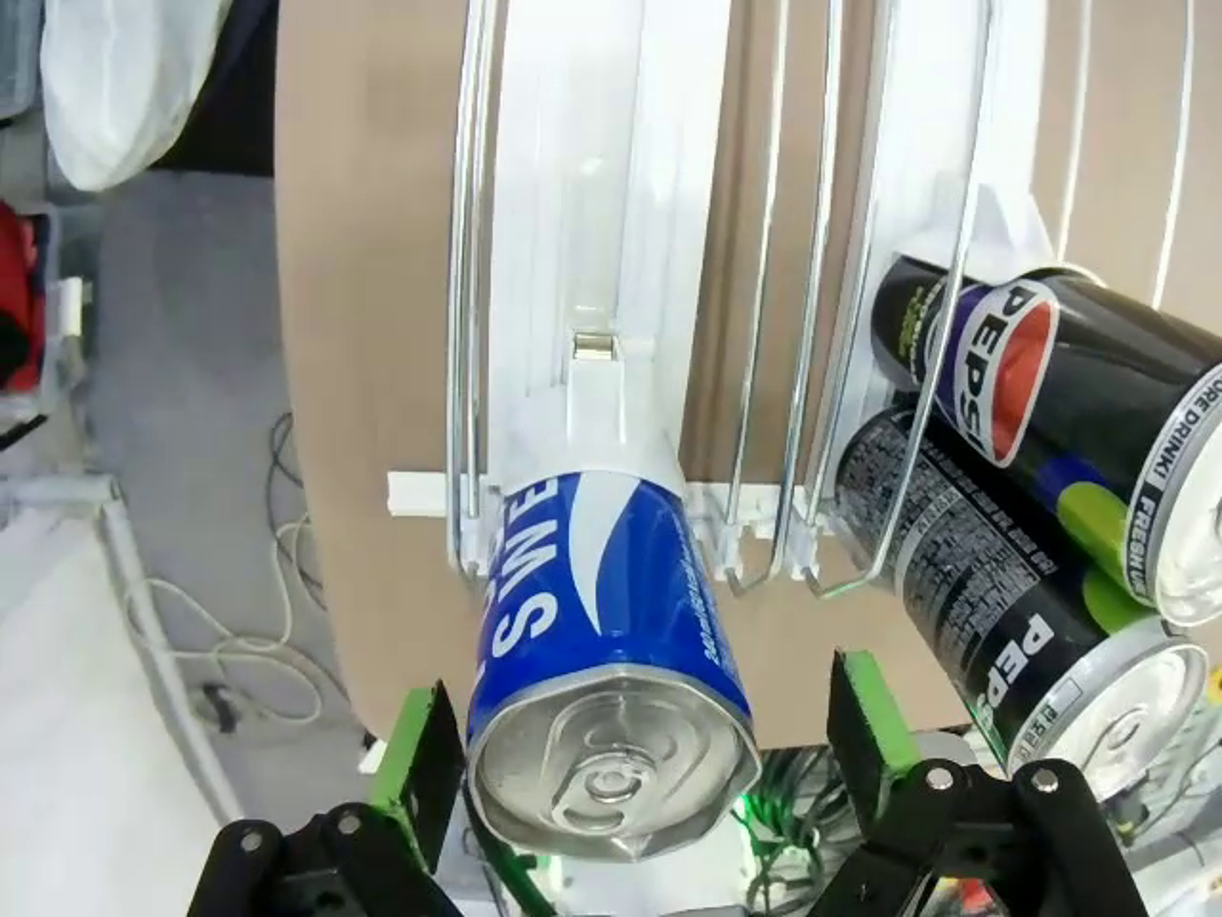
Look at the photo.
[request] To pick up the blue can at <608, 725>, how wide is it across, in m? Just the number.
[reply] 0.046
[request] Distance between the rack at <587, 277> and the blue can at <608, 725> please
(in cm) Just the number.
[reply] 14.3
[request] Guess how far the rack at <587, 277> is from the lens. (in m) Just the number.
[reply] 0.206
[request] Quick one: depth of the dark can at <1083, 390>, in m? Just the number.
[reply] 0.118
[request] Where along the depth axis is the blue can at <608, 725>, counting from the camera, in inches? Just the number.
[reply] 4.3
